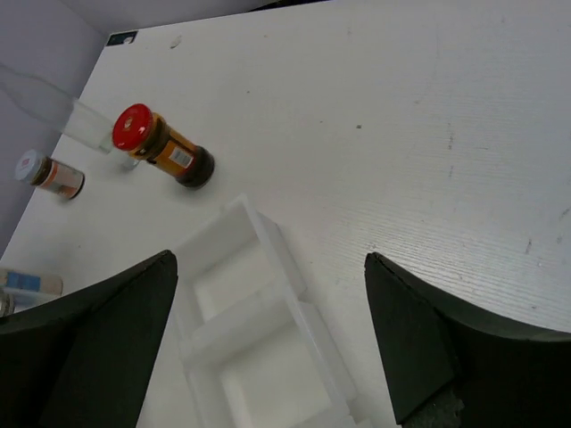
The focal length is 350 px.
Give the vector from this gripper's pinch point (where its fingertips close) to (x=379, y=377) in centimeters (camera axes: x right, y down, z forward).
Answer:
(9.8, 13.9, 19.1)

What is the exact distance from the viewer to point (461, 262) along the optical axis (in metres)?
0.34

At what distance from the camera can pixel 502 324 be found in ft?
0.24

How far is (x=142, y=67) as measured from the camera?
0.73 metres

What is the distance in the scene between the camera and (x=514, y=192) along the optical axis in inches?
13.29

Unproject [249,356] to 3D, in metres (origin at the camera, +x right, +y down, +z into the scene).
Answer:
(-0.043, 0.160, 0.406)

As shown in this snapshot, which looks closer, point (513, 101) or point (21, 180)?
point (513, 101)

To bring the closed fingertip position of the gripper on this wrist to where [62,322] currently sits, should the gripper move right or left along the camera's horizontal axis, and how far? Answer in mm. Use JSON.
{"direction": "left", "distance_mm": 40}

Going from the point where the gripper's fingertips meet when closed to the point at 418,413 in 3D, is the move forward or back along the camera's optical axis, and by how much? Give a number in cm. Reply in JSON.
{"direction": "back", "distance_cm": 5.9}

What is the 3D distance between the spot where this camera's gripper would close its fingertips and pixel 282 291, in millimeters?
190

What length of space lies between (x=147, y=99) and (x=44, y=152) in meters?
0.33

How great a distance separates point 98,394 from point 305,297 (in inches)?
12.81

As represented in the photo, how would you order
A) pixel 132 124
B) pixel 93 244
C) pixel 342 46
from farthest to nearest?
pixel 93 244 > pixel 342 46 > pixel 132 124

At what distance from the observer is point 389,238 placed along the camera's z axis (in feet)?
1.25

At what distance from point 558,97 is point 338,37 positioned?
290 millimetres

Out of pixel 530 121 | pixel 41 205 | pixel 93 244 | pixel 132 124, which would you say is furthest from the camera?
pixel 41 205

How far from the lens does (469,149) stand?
1.214 feet

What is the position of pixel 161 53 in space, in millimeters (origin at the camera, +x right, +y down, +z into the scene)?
(-254, -339, 709)

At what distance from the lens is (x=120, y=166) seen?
0.65 meters

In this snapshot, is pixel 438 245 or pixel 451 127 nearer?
pixel 438 245

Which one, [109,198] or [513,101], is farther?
[109,198]

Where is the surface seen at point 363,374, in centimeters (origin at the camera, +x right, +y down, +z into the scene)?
(7.8, 15.5, 34.8)

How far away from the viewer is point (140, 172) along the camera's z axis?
2.021 ft

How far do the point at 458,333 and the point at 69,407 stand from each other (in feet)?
0.28

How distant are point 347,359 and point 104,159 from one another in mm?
591

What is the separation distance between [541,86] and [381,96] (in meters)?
0.17

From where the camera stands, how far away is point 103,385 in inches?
3.46
